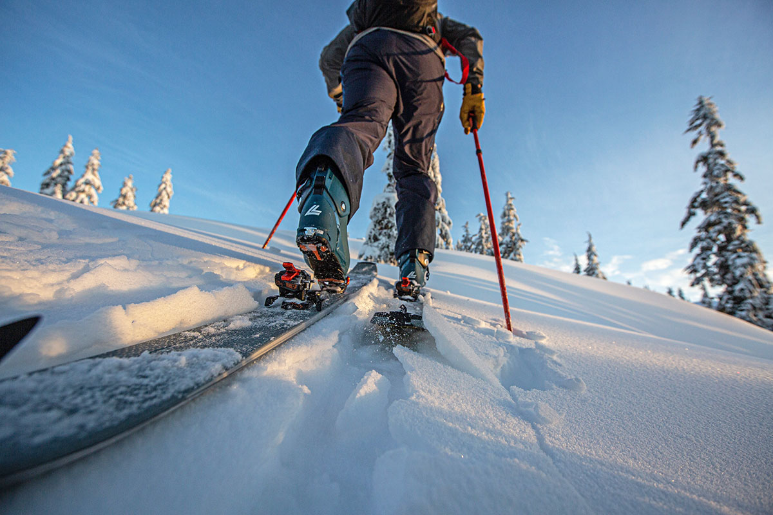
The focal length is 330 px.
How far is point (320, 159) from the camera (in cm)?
89.5
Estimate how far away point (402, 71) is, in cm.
117.2
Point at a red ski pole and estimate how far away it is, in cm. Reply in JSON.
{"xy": [492, 231], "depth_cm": 128.7}
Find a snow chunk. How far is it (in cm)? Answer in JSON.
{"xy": [456, 347], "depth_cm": 71.4}
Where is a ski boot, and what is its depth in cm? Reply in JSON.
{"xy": [324, 228], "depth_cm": 84.8}
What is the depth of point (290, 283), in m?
0.893
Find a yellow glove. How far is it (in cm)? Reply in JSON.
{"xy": [471, 107], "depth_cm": 141.9}
